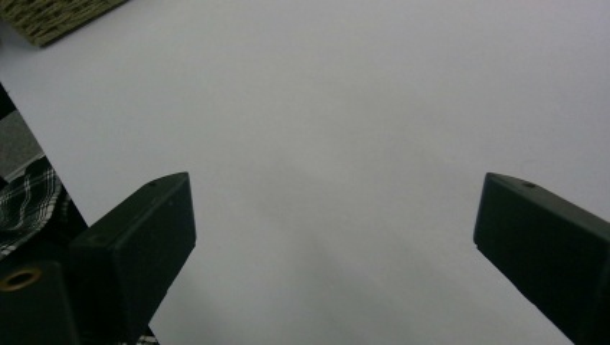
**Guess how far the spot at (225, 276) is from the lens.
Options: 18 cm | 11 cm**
18 cm

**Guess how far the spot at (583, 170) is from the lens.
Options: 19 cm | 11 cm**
19 cm

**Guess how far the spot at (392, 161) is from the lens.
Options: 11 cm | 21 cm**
21 cm

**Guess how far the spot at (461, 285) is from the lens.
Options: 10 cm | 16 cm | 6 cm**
16 cm

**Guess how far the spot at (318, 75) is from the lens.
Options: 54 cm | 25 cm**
25 cm

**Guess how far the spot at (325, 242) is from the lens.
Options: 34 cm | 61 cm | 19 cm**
19 cm

